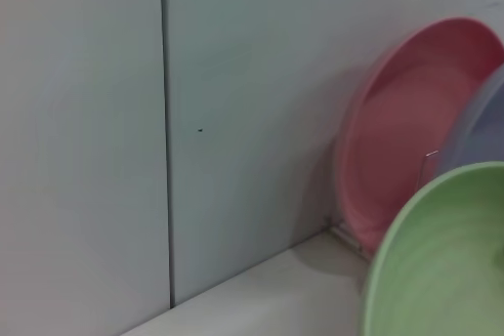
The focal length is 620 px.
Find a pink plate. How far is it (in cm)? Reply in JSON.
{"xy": [409, 126], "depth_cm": 50.0}
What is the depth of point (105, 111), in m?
0.366
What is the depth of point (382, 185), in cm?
49.7
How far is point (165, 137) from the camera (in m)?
0.401
